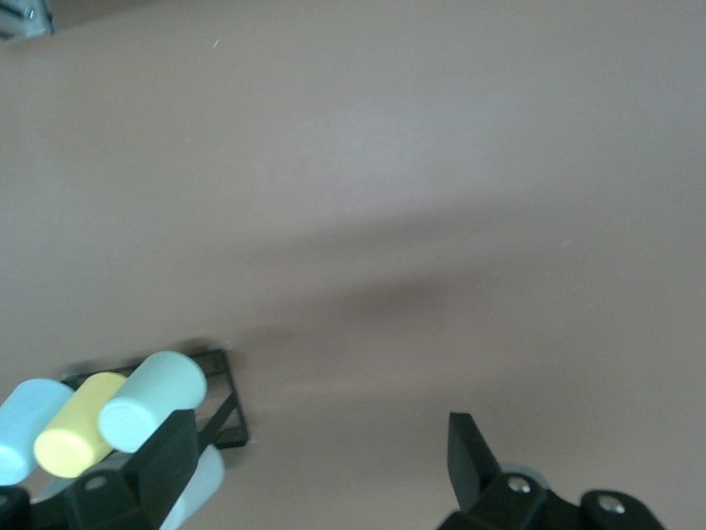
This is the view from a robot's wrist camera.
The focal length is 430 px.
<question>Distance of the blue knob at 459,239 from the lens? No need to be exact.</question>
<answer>This image doesn't seem to have a blue knob in it.</answer>
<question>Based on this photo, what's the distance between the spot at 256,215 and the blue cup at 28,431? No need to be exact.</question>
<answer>32 cm.</answer>
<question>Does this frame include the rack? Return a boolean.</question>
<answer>True</answer>
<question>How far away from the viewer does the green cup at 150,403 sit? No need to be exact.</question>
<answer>40 cm.</answer>
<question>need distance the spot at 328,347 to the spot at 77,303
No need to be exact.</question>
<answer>33 cm.</answer>
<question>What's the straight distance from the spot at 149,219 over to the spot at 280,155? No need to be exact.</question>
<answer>18 cm.</answer>
